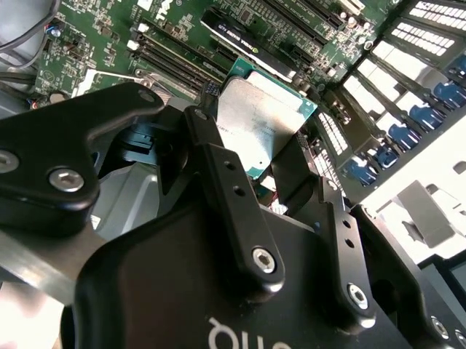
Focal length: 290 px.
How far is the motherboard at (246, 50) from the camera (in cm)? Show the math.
Physical span ≈ 33.1 cm
Edges: (44, 50), (363, 50)
Apparent span = 363 − 44 = 319 px
Depth = focal length × physical span / apparent span = 290 × 33.1 / 319 = 30.1 cm
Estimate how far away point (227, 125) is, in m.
0.15
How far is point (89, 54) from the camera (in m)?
0.30
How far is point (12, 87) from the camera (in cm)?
34.3
